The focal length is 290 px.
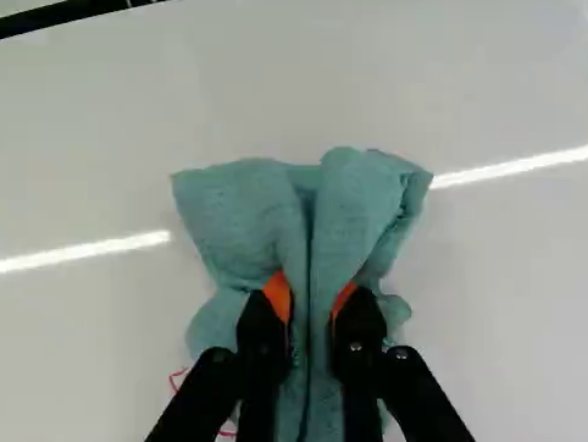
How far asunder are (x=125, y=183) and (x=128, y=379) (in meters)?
0.15

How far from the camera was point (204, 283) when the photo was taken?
21.6 centimetres

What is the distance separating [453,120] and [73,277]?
0.33 m

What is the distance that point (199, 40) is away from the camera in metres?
0.30

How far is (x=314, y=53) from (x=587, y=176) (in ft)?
0.85

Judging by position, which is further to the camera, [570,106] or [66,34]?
[66,34]

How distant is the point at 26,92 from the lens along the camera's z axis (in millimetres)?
292

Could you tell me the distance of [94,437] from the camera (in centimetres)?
18.6

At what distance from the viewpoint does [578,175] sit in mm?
222

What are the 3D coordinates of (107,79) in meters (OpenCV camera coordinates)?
(-0.177, -0.134, 0.290)

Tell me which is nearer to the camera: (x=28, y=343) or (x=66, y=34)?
(x=28, y=343)

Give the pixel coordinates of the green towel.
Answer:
(243, 214)

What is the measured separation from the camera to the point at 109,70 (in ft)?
0.96

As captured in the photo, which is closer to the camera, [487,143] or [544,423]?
[544,423]

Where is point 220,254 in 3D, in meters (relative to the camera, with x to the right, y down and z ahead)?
(-0.046, 0.021, 0.186)

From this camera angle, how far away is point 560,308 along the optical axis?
0.19m

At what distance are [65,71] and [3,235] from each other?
0.17 metres

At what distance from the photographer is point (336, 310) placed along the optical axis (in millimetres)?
135
